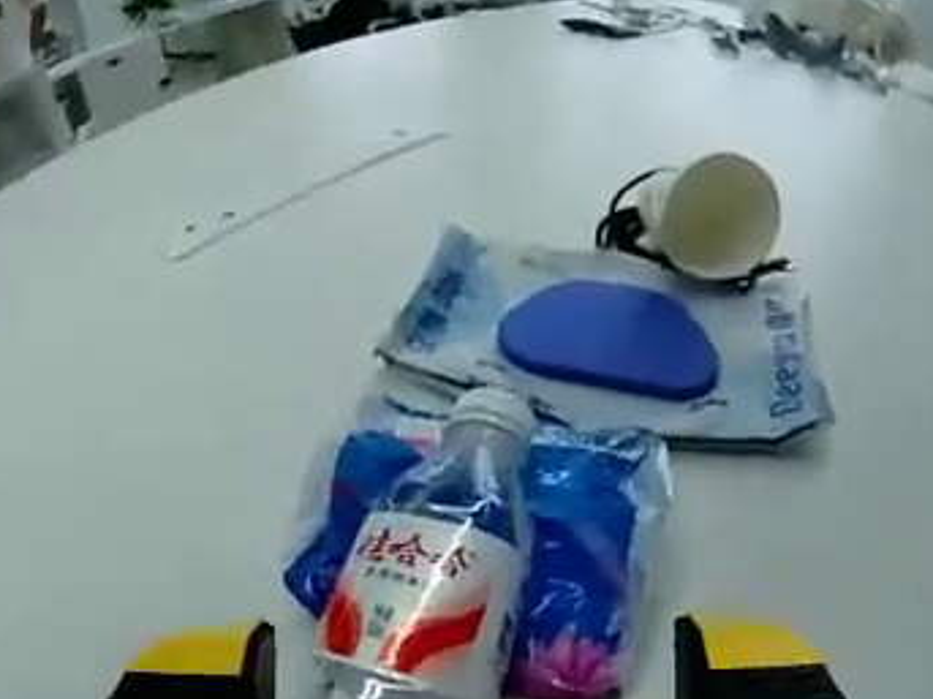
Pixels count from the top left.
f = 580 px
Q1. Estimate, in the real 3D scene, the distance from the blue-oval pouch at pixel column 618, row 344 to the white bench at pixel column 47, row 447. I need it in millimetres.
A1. 323 millimetres.

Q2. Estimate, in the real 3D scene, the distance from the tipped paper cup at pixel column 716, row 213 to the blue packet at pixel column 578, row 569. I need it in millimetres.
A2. 206 millimetres.

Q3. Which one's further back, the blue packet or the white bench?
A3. The white bench.

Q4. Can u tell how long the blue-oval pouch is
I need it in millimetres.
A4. 110 millimetres.

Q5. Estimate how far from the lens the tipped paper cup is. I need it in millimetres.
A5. 279 millimetres.

